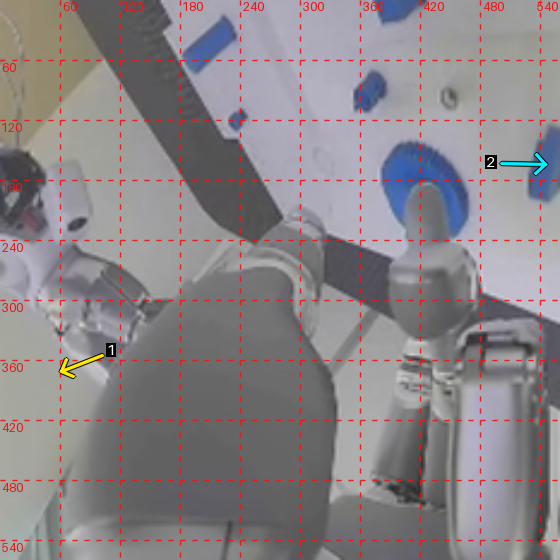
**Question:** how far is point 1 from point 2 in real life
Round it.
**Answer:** About 183 cm apart.

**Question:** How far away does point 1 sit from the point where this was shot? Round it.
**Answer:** Its depth is about 154 cm.

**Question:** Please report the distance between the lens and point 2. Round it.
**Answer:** Its depth is about 12 cm.

